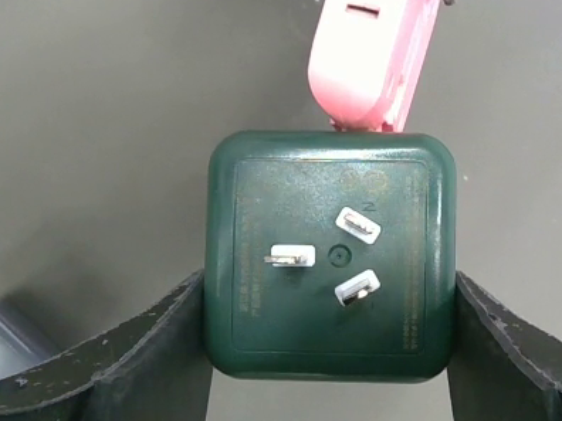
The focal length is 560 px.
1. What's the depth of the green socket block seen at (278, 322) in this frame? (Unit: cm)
around 12.1 cm
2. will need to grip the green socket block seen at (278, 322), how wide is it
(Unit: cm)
around 5.5 cm
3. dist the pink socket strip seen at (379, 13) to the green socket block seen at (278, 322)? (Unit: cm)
around 6.8 cm
